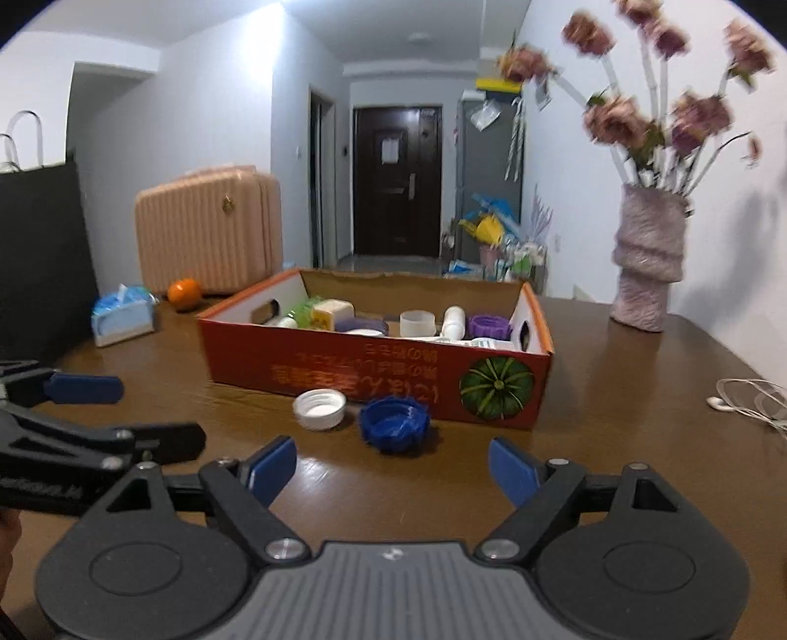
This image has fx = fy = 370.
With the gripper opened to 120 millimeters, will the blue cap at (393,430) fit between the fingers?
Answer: yep
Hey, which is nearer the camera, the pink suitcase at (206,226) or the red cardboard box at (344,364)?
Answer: the red cardboard box
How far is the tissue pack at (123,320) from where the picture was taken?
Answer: about 451 millimeters
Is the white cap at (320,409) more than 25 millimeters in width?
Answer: yep
